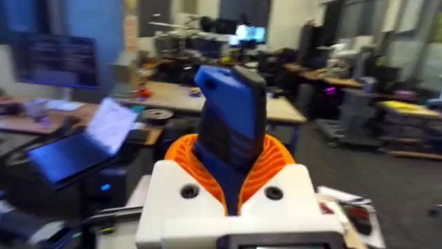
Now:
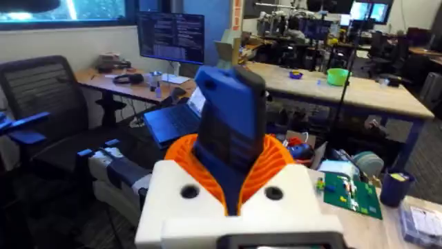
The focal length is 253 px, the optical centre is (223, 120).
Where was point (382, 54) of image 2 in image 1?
[265, 70]
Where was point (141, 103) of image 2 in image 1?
[21, 138]
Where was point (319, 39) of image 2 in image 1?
[214, 57]
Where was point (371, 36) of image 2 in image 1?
[254, 54]
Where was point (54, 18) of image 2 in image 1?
out of view
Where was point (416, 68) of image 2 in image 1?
[291, 81]
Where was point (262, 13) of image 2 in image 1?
[157, 32]
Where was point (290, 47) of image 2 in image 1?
[188, 66]
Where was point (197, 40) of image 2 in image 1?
[89, 64]
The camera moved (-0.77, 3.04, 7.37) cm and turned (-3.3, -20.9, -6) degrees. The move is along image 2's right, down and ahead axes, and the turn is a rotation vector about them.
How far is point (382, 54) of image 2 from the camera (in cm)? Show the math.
Match in image 1: (265, 70)
Lens distortion: small
Without the rotation = (265, 70) rotated by (3.3, 20.9, 6) degrees = (379, 57)
Disparity in x = 379 - 382 = -3 px, too small to triangulate
Depth by eye ≈ 644.6 cm
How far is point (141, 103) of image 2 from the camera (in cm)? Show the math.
Match in image 1: (21, 138)
Lens distortion: small
Without the rotation = (21, 138) rotated by (3.3, 20.9, 6) degrees = (142, 108)
Disparity in y = 108 - 103 = 5 px, too small to triangulate
Depth by eye ≈ 304.8 cm
